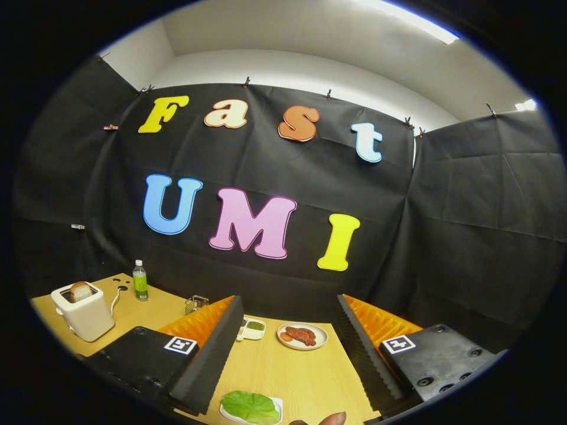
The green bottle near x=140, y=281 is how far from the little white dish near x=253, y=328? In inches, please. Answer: ~20.4 inches
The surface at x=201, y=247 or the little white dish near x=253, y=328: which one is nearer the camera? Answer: The little white dish near x=253, y=328
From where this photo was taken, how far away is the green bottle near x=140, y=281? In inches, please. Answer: ~23.5 inches
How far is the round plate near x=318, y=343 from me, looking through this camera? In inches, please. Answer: ~20.6 inches
